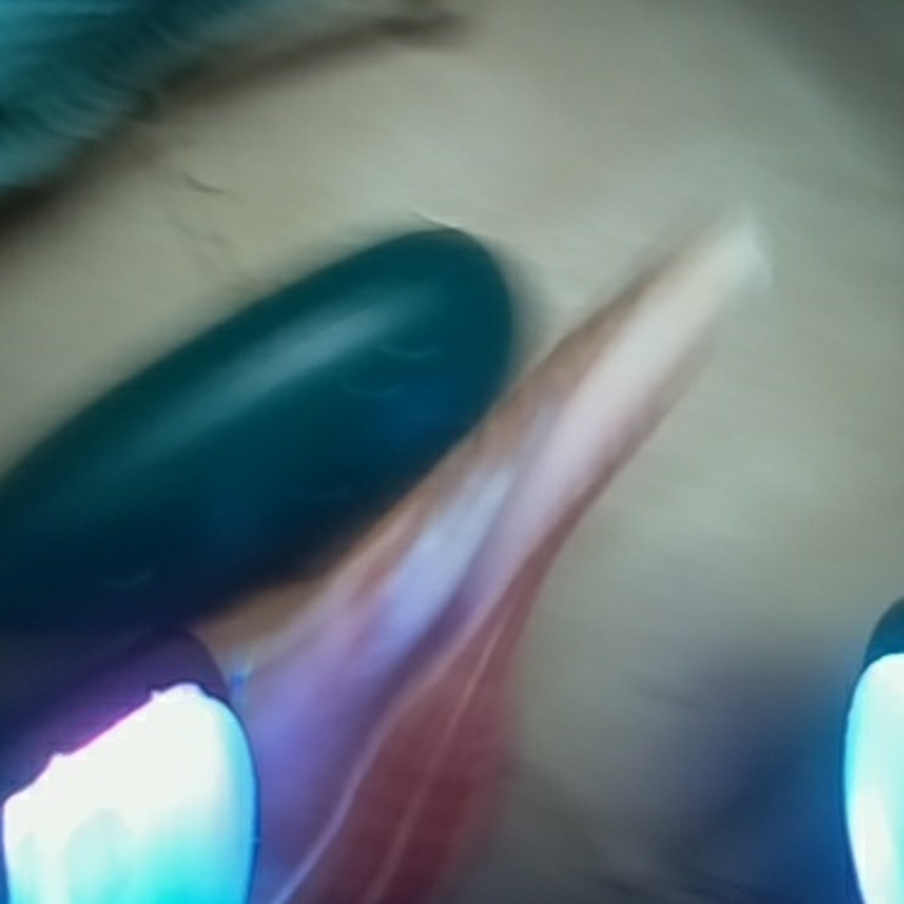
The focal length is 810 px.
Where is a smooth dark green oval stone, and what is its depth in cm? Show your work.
Pixel: (261, 441)
Edges: (162, 361), (292, 572)
Size in pixels = √((292 - 162)² + (572 - 361)²) = 248 px
Real size ≈ 2.5 cm
Depth = focal length · real size / size in pixels = 810 · 2.5 / 248 = 8.2 cm
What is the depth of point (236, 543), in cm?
7.7
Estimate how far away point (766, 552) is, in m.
0.093
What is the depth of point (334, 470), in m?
0.078
